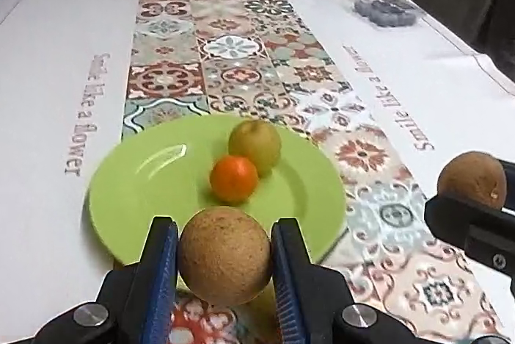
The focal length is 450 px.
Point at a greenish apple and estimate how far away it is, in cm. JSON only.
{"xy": [254, 143], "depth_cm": 39.4}
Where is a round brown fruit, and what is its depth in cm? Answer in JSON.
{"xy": [227, 255], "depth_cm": 10.3}
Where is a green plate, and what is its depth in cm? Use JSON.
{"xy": [155, 197], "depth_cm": 39.1}
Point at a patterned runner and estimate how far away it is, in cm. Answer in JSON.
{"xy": [229, 57], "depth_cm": 64.1}
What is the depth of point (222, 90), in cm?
56.2
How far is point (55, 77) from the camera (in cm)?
58.9
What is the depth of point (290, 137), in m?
0.447
